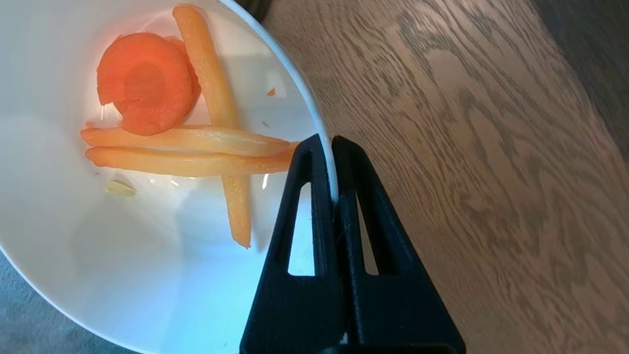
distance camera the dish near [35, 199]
approximately 13.7 centimeters
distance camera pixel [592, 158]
approximately 54.8 centimeters
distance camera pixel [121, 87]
approximately 13.6 centimeters
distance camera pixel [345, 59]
approximately 51.4 centimeters
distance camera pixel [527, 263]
approximately 61.7 centimeters
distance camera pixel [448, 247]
approximately 61.3 centimeters
